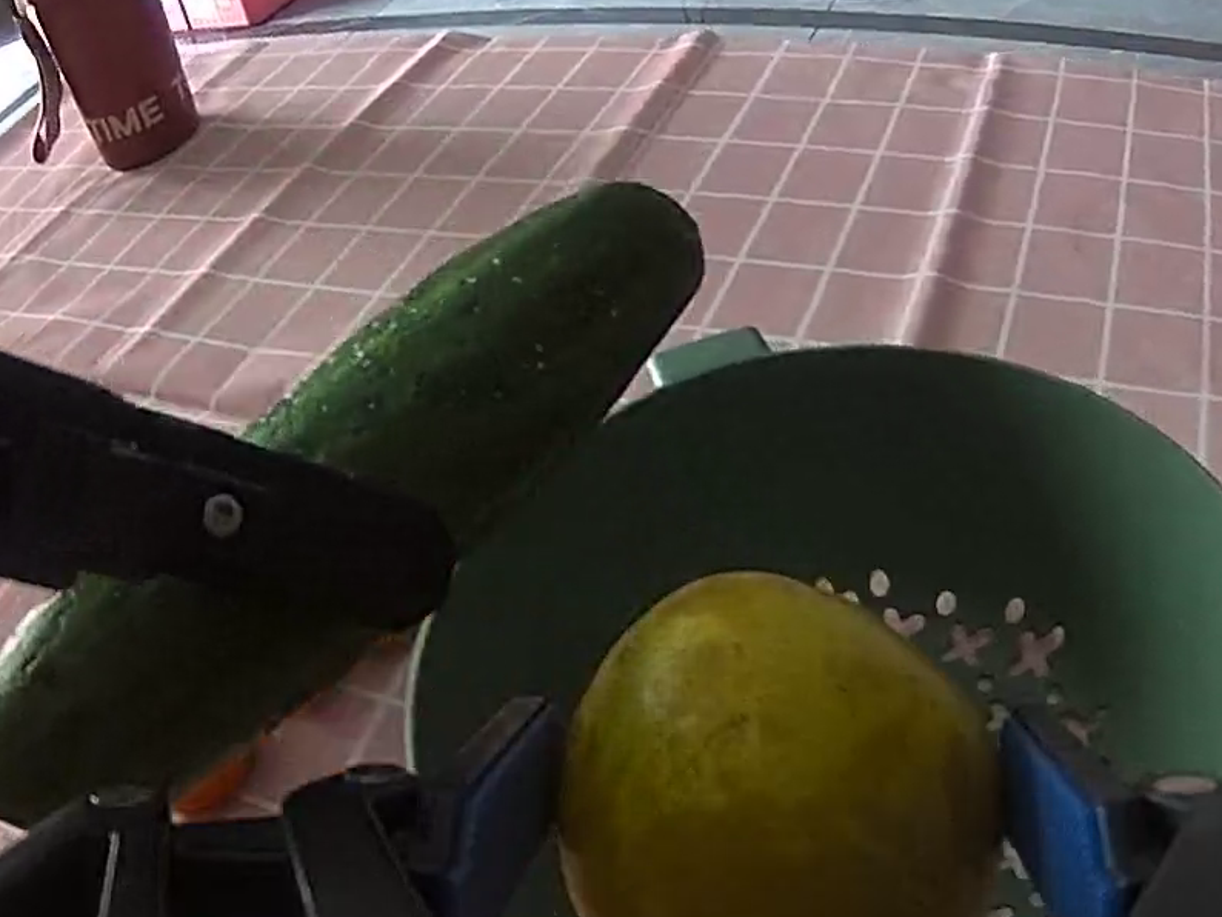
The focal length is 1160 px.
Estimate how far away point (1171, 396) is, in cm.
40.6
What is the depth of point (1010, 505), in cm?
31.8
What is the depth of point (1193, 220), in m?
0.481
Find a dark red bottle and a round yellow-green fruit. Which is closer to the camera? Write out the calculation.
Dark red bottle: at (102, 31), depth ≈ 56.5 cm
Round yellow-green fruit: at (787, 785), depth ≈ 11.2 cm
Depths: 11.2 < 56.5
Closer to the camera: round yellow-green fruit
